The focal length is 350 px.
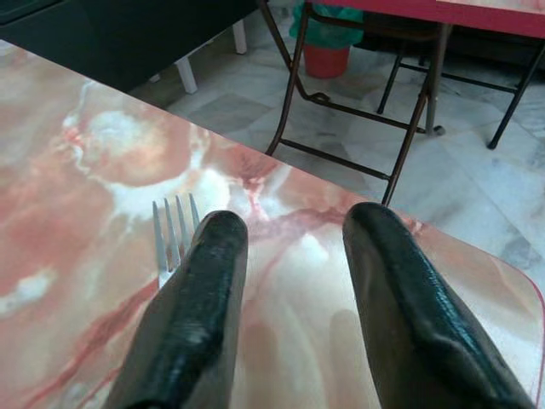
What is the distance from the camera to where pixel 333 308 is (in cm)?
14.5

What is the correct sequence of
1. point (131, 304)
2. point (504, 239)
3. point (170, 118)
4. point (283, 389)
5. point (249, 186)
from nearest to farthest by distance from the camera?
1. point (283, 389)
2. point (131, 304)
3. point (249, 186)
4. point (170, 118)
5. point (504, 239)

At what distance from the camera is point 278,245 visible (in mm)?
167

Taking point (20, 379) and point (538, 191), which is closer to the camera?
point (20, 379)

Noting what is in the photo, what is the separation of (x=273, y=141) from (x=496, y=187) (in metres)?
0.678

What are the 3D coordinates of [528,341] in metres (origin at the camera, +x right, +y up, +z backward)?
(0.096, -0.050, -0.129)

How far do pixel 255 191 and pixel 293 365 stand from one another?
0.091 m

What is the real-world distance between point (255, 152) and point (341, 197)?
61mm

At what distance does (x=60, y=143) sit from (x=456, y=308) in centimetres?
25.9

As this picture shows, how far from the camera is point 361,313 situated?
0.291 ft

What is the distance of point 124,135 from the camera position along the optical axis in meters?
0.235

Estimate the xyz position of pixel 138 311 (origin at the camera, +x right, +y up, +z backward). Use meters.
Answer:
(-0.060, -0.046, -0.152)

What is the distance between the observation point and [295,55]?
0.959 m

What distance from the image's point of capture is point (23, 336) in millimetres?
151

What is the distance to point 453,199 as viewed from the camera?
998 millimetres

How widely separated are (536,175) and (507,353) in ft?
3.760

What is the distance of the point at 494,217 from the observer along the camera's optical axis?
948 mm

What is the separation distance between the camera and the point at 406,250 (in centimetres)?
7.3

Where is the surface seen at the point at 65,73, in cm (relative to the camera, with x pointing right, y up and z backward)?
(-18.3, 11.7, -30.1)

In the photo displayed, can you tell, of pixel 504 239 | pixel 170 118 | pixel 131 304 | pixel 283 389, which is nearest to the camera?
pixel 283 389

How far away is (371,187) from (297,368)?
0.961 m

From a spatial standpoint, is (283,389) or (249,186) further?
(249,186)

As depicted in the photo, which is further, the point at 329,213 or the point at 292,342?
the point at 329,213
